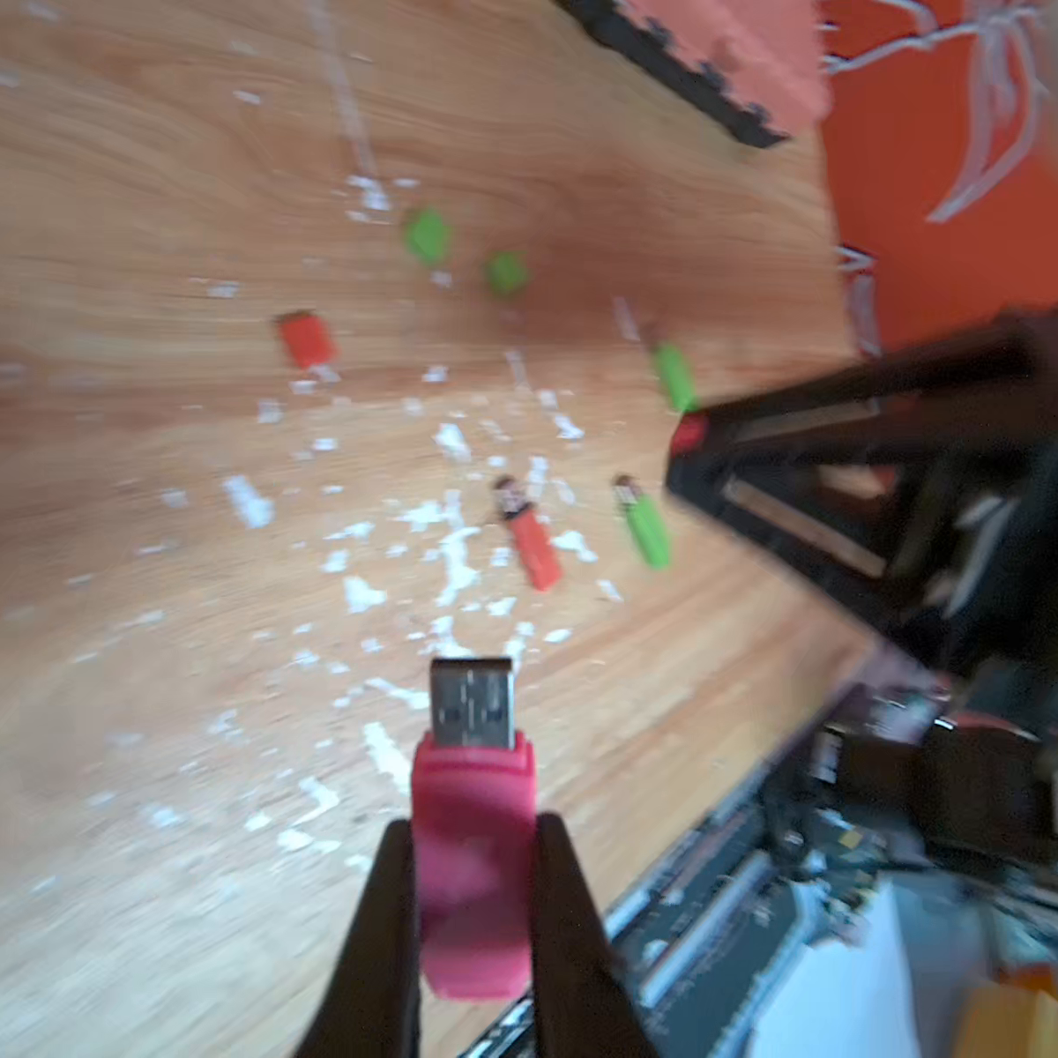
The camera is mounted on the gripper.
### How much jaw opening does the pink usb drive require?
I'd estimate 0.017 m.

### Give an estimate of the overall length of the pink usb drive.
About 0.050 m, I think.

